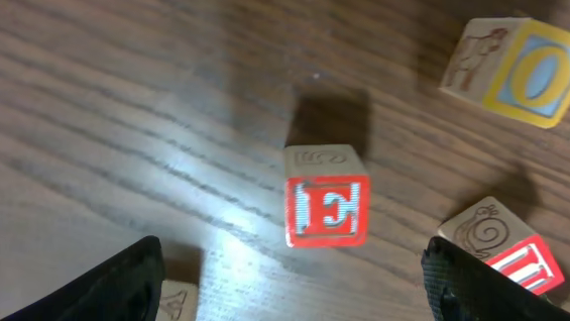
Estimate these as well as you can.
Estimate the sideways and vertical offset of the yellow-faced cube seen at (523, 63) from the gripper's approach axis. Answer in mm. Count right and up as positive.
75, 49
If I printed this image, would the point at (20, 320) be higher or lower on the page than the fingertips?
lower
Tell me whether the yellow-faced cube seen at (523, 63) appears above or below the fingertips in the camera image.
above
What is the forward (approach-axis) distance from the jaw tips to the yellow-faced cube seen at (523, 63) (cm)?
3.3
